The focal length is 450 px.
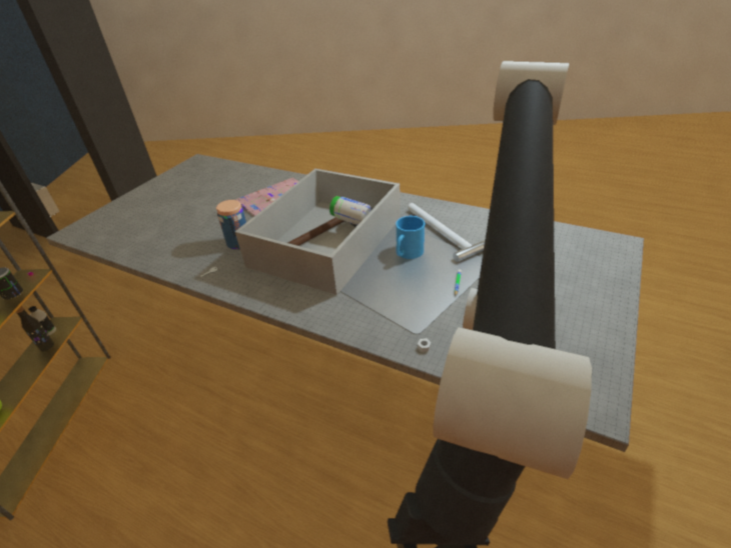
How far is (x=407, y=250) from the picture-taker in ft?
4.025

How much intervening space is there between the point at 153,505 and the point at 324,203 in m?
1.292

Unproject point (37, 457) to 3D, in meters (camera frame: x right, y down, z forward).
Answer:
(-1.354, 0.758, 1.835)

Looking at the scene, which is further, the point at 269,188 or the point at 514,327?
the point at 269,188

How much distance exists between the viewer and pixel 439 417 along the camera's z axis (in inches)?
12.31

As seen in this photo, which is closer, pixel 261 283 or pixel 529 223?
pixel 529 223

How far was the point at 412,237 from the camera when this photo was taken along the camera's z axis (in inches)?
47.16

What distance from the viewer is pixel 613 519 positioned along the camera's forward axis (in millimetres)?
1534

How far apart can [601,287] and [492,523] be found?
2.988ft

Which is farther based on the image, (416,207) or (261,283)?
(416,207)

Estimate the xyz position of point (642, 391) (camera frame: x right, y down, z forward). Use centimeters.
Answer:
(118.8, 50.5, 192.2)

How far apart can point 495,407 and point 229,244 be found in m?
1.146

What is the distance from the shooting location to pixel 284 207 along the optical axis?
1342 mm

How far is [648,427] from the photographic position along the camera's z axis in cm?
179.1

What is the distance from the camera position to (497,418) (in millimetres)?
297

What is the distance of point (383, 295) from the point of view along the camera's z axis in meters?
1.131

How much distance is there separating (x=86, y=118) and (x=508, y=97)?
100.06 inches
